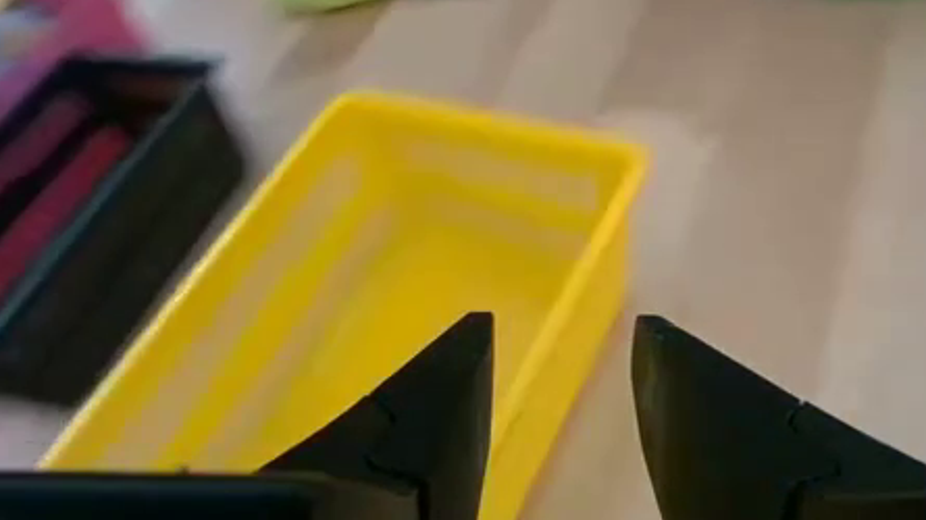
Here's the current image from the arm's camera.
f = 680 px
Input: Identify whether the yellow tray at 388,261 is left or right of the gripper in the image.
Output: Left
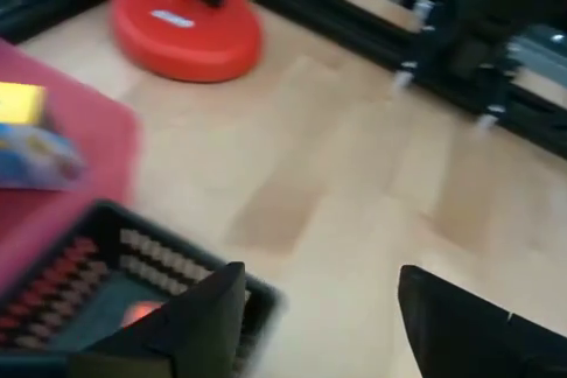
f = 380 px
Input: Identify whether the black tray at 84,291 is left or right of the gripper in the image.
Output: Left
